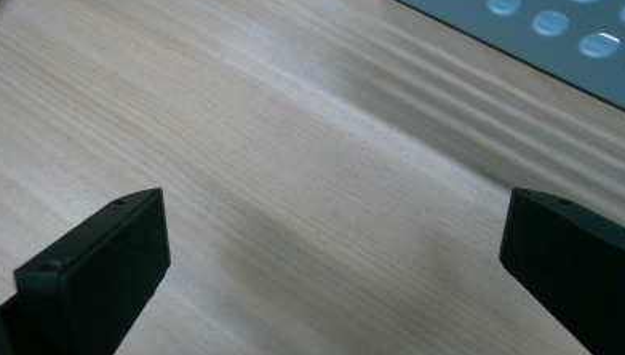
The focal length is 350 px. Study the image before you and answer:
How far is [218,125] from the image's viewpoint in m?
0.129

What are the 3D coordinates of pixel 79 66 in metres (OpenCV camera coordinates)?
(-0.095, -0.045, 0.137)

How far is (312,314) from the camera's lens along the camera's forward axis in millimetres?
114

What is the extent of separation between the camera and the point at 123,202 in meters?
0.075

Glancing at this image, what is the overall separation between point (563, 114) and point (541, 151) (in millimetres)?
16

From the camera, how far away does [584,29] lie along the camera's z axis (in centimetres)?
10.3

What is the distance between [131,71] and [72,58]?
27 mm

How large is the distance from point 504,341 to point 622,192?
0.064 metres

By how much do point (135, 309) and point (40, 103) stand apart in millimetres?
111

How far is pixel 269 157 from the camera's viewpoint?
126mm

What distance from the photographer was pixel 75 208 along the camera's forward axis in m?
0.125

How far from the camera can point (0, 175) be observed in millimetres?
129

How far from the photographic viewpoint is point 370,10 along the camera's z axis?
0.136m

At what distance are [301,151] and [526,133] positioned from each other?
0.080 meters

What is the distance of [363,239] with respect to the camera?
11.8cm

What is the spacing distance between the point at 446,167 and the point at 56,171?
0.144 meters

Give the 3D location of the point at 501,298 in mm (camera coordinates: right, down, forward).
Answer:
(61, 39, 113)

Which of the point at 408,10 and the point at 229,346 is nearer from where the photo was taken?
the point at 229,346

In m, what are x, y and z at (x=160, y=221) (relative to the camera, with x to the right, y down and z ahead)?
(-0.036, 0.010, 0.080)
